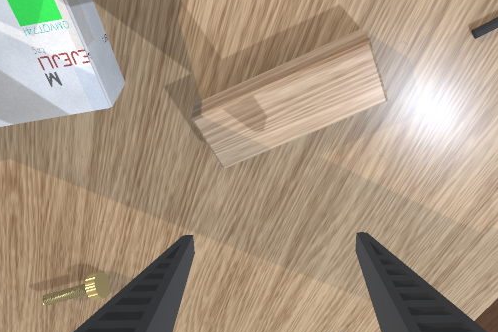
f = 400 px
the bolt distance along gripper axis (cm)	7.3
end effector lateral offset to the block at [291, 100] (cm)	0.9 right
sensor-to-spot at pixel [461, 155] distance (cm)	25.6
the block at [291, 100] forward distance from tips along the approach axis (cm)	4.1
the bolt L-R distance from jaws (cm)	12.5 left
